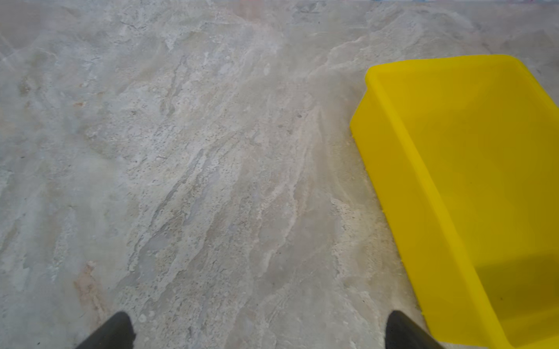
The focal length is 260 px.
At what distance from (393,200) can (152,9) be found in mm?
407

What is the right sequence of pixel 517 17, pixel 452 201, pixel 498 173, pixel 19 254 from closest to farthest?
pixel 19 254 < pixel 452 201 < pixel 498 173 < pixel 517 17

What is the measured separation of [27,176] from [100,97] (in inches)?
4.30

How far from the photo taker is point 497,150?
0.319m

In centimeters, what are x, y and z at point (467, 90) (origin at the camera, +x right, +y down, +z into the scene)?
(21.4, -9.0, 32.0)

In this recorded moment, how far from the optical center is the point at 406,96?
30.3cm

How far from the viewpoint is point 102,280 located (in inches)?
8.52

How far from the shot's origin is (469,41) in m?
0.421

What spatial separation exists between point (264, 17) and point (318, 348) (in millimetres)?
401

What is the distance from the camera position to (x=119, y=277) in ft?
0.717

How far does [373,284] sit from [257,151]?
16.7 cm

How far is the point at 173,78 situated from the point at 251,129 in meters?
0.123

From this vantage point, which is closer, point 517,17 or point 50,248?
point 50,248

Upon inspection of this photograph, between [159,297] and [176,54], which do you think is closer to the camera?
[159,297]

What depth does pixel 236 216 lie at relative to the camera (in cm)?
25.6

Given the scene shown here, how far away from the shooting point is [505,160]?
12.28 inches

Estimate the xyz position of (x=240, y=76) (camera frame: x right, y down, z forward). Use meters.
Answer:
(-0.051, -0.119, 0.337)

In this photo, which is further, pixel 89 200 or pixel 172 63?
pixel 172 63

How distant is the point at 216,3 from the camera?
15.64 inches

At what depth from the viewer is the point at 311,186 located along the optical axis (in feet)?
0.921

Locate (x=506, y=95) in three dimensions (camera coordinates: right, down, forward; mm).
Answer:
(245, -81, 305)

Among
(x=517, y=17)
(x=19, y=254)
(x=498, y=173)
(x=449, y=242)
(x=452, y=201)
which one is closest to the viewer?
(x=449, y=242)

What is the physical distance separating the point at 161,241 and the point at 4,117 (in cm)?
23.3
